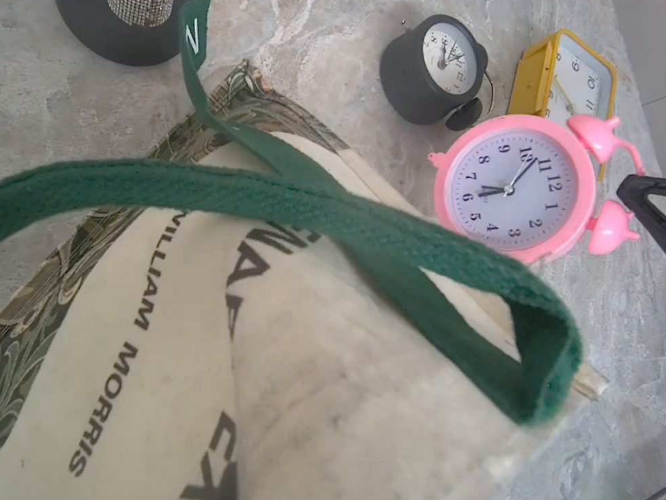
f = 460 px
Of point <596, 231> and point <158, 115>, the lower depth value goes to point <158, 115>.
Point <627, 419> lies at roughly 57.3 cm from the camera.
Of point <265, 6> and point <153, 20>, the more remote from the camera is point <265, 6>.
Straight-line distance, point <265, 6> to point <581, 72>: 36.5 cm.
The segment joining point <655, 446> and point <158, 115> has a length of 62.2 cm.
